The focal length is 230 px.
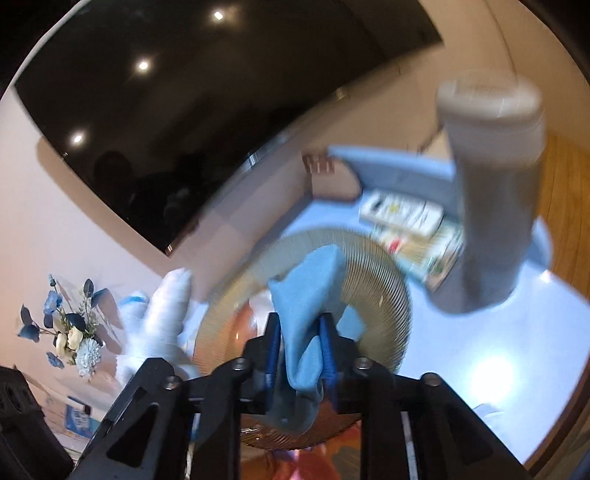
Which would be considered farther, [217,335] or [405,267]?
[217,335]

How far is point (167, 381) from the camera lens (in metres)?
0.065

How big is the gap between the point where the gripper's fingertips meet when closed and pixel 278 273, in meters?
0.177

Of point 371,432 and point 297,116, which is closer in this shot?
point 371,432

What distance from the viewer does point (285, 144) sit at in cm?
43.4

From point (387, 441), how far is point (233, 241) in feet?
1.577

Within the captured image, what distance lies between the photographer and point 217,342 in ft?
0.982

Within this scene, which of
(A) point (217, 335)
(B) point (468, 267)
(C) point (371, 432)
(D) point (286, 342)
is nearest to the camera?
(C) point (371, 432)

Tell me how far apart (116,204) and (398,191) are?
43.3cm

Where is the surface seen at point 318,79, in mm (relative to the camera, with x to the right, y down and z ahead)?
(37, -318, 301)

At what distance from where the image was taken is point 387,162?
0.282 meters

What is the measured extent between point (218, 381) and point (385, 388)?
5.6cm

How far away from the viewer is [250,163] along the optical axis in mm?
327

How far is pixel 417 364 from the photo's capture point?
193mm

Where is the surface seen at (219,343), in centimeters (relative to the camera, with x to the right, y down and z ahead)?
(-11.2, 11.8, 30.0)

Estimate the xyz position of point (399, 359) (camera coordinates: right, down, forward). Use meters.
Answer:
(0.077, 0.073, 0.147)

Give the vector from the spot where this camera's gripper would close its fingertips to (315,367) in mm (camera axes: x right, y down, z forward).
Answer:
(7, 11, -35)

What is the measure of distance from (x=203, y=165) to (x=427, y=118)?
73.7 cm

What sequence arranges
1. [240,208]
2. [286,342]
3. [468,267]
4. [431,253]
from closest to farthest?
[286,342] → [468,267] → [431,253] → [240,208]

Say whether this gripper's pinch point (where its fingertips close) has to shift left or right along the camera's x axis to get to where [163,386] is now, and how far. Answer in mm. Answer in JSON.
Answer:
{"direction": "left", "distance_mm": 49}

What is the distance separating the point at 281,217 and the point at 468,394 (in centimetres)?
47.7

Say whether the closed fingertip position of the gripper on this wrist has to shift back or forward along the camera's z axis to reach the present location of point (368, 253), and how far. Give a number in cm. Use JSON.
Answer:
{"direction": "forward", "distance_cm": 11.6}

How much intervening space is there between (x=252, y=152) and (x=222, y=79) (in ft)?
0.440

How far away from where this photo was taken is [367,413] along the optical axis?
5.3 cm

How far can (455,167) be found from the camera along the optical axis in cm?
10.8

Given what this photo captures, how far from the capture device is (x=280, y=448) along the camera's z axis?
13.9 cm

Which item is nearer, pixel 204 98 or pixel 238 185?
pixel 204 98
